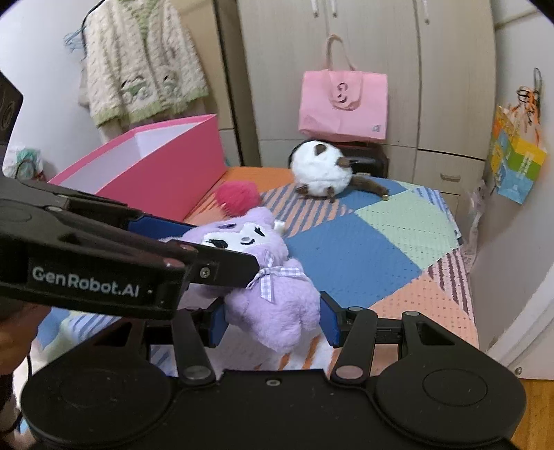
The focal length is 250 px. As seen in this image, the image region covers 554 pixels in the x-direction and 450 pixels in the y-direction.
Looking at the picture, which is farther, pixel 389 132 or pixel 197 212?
pixel 389 132

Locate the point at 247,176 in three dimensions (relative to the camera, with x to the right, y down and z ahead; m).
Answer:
(-0.043, -0.113, 0.441)

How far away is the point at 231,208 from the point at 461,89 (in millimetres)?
1019

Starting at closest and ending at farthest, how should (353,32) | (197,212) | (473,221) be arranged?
(197,212) → (353,32) → (473,221)

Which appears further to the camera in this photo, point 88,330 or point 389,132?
point 389,132

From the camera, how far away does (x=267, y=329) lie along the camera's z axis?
0.443 ft

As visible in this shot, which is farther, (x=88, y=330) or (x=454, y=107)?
(x=454, y=107)

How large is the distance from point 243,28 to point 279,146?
57.2 cm

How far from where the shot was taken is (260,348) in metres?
0.19

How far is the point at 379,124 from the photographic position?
30.20 inches

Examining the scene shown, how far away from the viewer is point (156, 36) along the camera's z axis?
2.558 feet

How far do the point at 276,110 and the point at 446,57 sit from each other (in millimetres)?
761

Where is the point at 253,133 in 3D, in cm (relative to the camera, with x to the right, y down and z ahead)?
(-9.5, -55.3, 124.4)

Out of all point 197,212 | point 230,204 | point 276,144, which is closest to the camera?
point 230,204

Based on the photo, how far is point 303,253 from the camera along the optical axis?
268mm

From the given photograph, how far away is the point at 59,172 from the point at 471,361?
170.8 cm

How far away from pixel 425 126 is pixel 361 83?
1.053 ft

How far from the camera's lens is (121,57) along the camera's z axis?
27.53 inches

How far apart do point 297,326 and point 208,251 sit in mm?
66

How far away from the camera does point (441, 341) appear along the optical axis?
0.07m

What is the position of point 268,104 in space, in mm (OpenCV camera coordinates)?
(-17, -585, 995)

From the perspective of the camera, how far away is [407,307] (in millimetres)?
198

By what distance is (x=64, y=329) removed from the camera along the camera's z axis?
0.20 m
